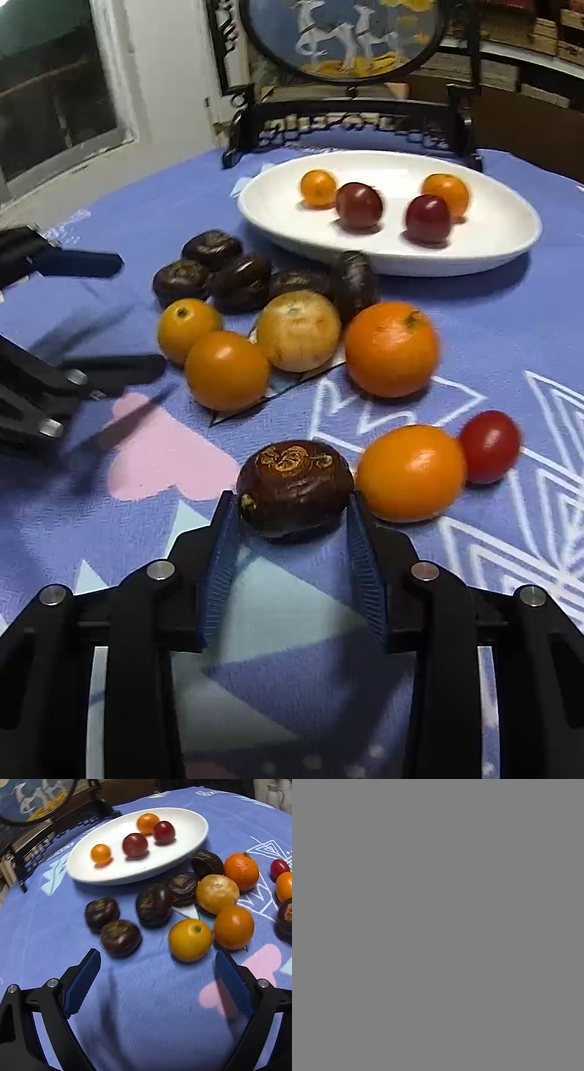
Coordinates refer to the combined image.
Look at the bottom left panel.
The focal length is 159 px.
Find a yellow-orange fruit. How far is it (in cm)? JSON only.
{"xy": [190, 942], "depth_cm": 11.2}
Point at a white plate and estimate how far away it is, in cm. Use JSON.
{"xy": [133, 875], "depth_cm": 17.1}
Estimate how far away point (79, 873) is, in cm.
22.3
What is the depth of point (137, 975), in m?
0.134
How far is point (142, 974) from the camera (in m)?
0.134
